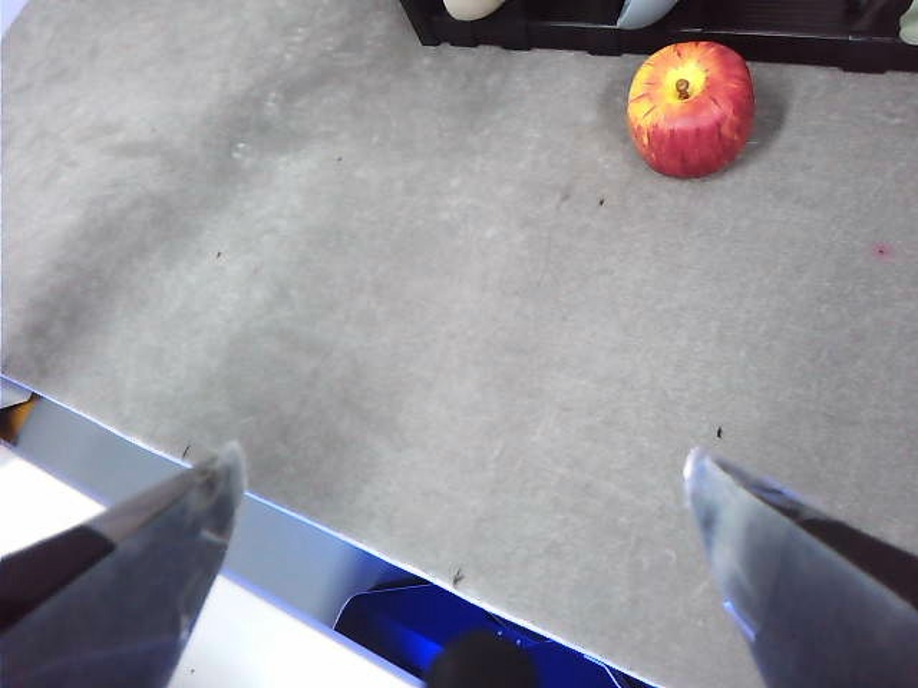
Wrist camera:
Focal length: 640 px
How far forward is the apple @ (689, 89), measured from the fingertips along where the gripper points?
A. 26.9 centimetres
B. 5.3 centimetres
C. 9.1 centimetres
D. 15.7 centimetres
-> A
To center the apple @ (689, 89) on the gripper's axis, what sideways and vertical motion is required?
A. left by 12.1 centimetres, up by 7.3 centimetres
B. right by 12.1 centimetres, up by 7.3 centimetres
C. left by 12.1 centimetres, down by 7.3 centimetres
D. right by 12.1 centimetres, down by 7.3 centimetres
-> B
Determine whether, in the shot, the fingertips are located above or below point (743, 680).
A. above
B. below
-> A
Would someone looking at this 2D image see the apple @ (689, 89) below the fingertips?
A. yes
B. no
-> B
